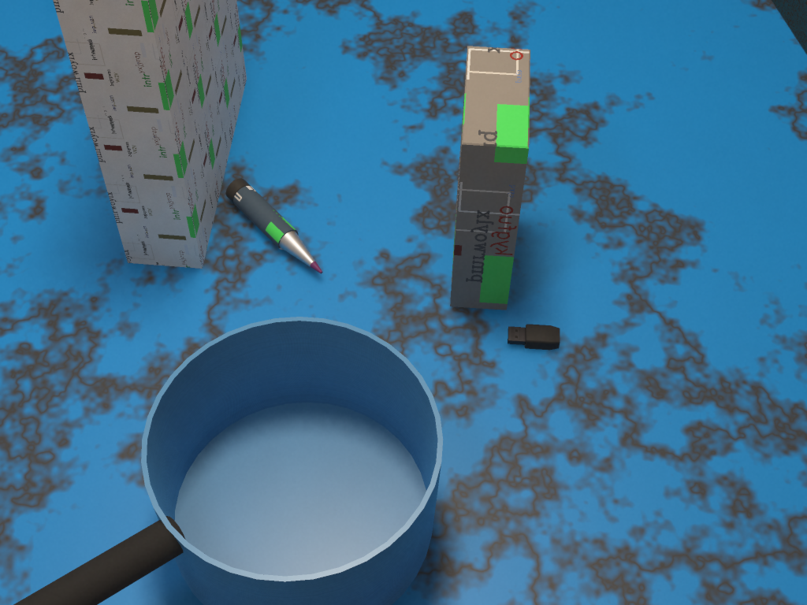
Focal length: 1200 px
Question: Find the depth of the box at [490, 175]. (Unit: centimetres)
Answer: 73.8 centimeters.

Question: Tell me whether the spot at pixel [343, 566] is closer to the camera than the spot at pixel [284, 223]. (Y/N)
Answer: Y.

Question: How much is the distance from the plug at [534, 336] to the marker at [269, 221] in centimetres?
Answer: 21.0 centimeters.

Question: Report the depth value at the plug at [534, 336]. (Unit: centimetres)
Answer: 82.6 centimeters.

Question: Say the depth of the pot at [282, 473]. (Unit: centimetres)
Answer: 76.9 centimeters.

Question: Pick the farther one: the spot at pixel [80, 129] or the spot at pixel [23, 392].
Answer: The spot at pixel [80, 129].

Question: How far does the camera sit from the marker at [269, 221] in centimetres?
Answer: 87.4 centimeters.

